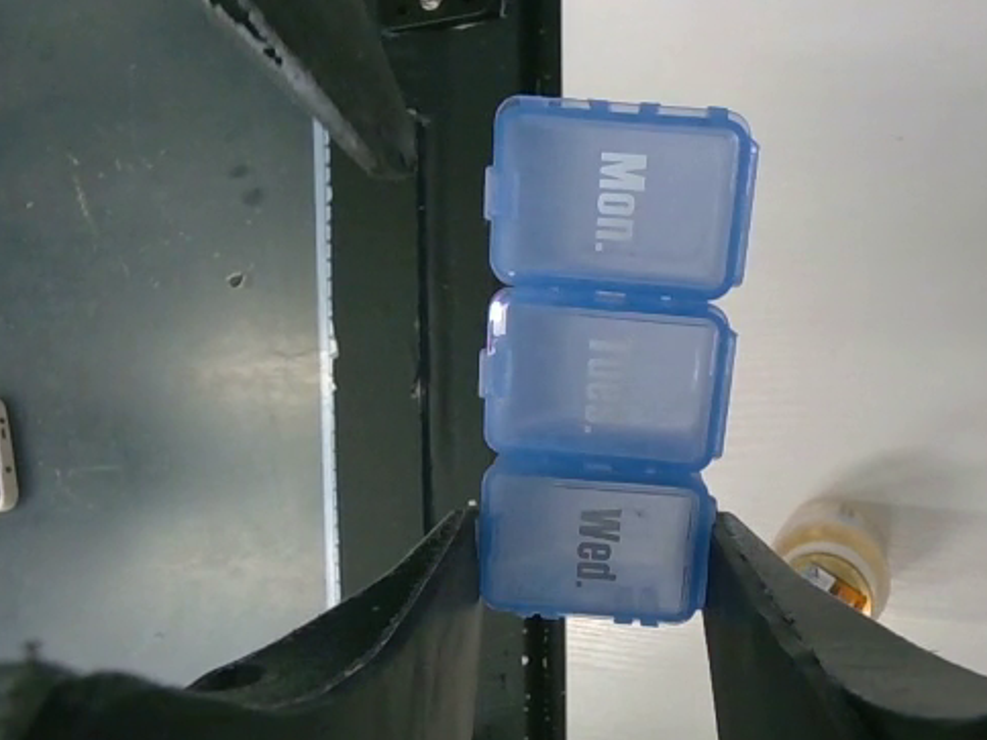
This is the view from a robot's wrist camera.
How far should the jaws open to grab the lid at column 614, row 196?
2.9 centimetres.
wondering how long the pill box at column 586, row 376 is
4.3 centimetres.
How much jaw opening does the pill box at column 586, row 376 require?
2.6 centimetres.
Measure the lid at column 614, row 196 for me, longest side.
4.3 centimetres.
